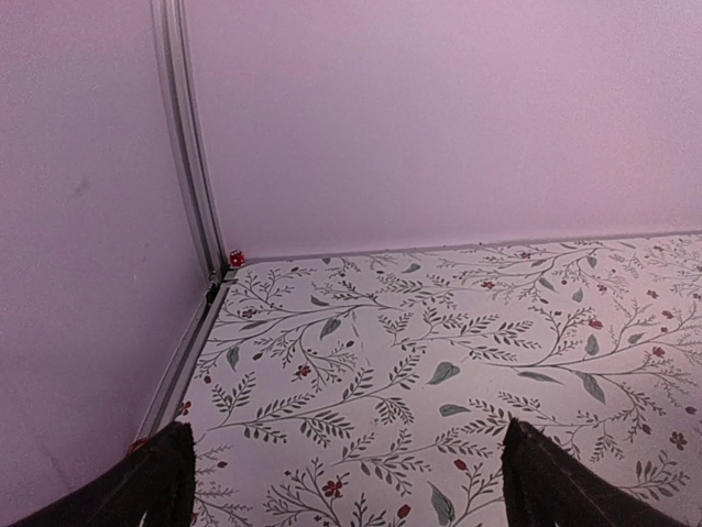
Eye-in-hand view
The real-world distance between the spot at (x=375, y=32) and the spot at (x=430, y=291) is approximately 30.2 cm.
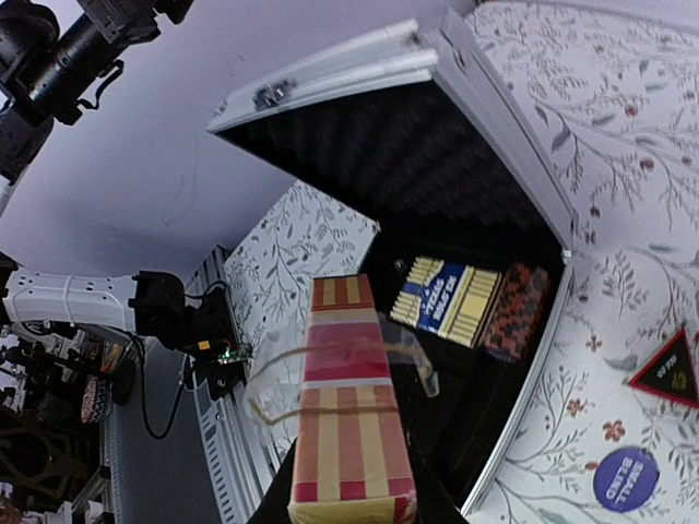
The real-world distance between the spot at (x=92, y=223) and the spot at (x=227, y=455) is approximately 47.5 cm.
